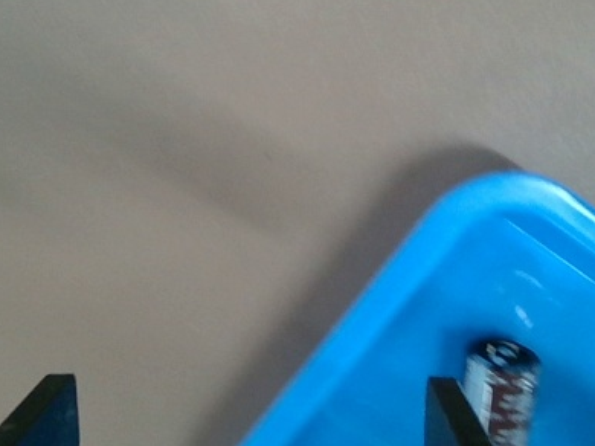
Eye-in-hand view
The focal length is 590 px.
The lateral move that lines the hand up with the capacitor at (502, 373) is 96 mm right.
